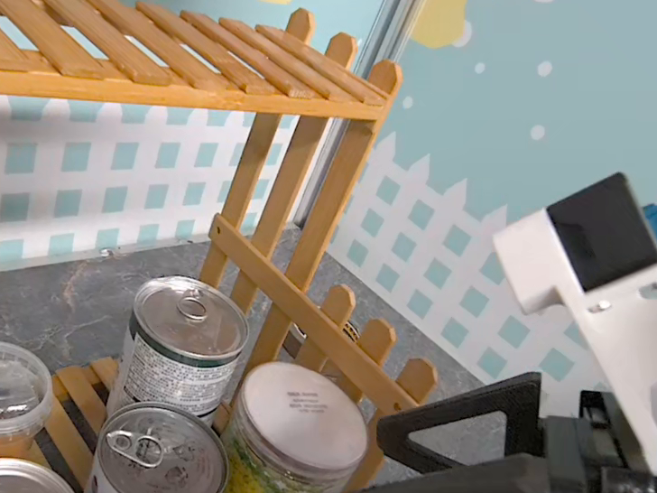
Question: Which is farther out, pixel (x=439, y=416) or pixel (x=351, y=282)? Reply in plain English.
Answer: Pixel (x=351, y=282) is farther.

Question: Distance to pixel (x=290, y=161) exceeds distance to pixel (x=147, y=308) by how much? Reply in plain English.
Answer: Close to 83 millimeters.

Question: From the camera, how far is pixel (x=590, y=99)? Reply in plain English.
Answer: Depth: 753 millimeters.

